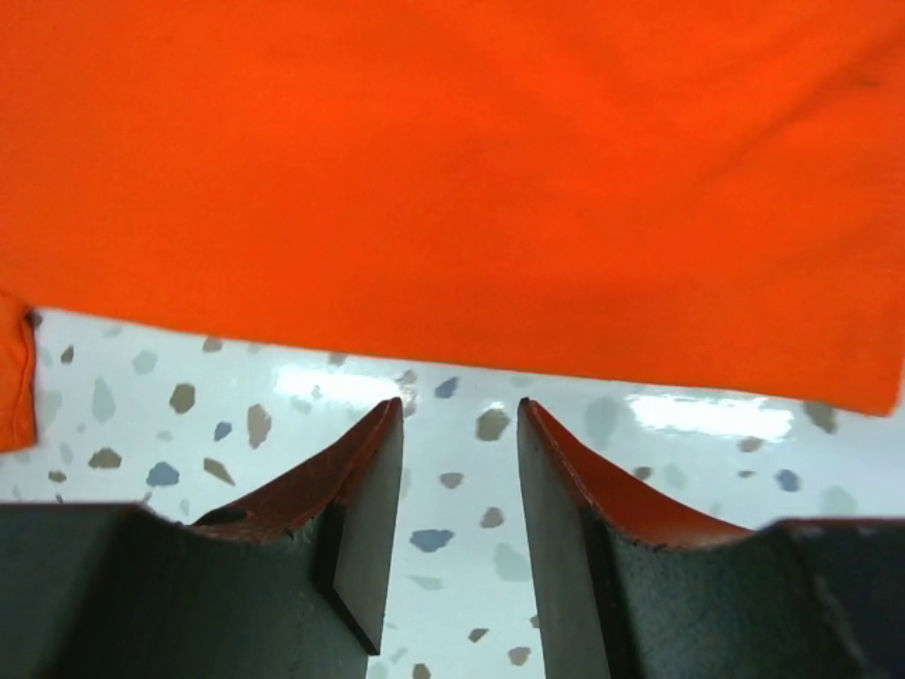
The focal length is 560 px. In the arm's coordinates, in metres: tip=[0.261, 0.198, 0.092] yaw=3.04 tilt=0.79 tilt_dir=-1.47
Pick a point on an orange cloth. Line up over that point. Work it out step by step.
Orange cloth: pixel (645, 191)
Going straight down, the gripper lands at: (499, 371)
Error right in the image ≈ 0.054 m
Error up in the image ≈ 0.070 m
Image right, in the arm's axes = (cos(yaw), sin(yaw)) = (cos(3.04), sin(3.04)) = (-0.995, 0.101)
Image up, in the arm's axes = (-sin(yaw), cos(yaw)) = (-0.101, -0.995)
Move = error right × image right + error up × image up = 0.054 × (-0.995, 0.101) + 0.070 × (-0.101, -0.995) = (-0.061, -0.064) m
New position = tip + move = (0.261, 0.198) + (-0.061, -0.064) = (0.200, 0.134) m
Length of the move = √((-0.061)² + (-0.064)²) = 0.088 m
Lined up already (within 0.02 m)? 0.088 ≥ 0.02, so no
